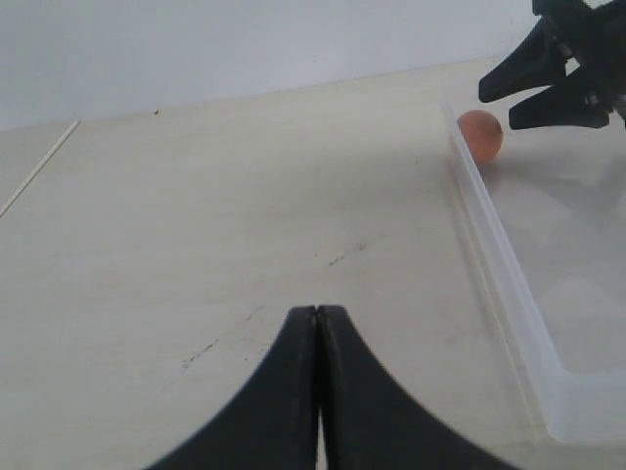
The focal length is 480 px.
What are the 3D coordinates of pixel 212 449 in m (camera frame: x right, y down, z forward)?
(-0.013, 0.031, 0.063)

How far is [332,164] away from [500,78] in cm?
17.2

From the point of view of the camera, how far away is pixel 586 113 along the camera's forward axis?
0.36 metres

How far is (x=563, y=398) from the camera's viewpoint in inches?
9.07

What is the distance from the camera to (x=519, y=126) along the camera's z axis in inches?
15.66

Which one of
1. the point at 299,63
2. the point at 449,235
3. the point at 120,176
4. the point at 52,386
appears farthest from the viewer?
the point at 299,63

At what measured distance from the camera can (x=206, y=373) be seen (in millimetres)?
305

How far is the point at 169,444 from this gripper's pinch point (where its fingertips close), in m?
0.20

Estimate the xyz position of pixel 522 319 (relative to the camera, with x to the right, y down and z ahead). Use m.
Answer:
(0.120, 0.060, 0.276)

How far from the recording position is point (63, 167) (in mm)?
578

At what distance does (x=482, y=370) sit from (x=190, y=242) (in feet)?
0.83

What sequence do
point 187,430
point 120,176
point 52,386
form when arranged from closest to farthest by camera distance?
1. point 187,430
2. point 52,386
3. point 120,176

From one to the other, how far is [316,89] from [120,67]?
262 millimetres

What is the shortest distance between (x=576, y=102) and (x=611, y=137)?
4.40 inches

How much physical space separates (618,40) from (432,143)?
18.8 centimetres

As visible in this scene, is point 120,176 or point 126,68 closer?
point 120,176

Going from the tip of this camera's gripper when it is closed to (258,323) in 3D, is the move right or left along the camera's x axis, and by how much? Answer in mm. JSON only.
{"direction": "left", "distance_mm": 38}

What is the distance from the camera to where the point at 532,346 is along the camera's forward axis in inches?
10.31

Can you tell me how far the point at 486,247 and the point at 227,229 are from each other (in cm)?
21.5

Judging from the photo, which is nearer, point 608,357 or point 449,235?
point 608,357

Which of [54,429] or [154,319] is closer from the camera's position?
[54,429]

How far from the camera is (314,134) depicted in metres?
0.55

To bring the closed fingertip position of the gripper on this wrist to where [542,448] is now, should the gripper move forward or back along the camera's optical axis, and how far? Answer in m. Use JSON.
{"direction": "forward", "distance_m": 0.120}

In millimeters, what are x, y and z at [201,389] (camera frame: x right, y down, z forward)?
(-67, 108, 296)

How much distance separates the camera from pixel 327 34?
623 millimetres

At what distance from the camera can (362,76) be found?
654mm

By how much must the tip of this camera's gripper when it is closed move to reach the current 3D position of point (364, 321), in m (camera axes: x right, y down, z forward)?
(0.034, 0.040, 0.200)
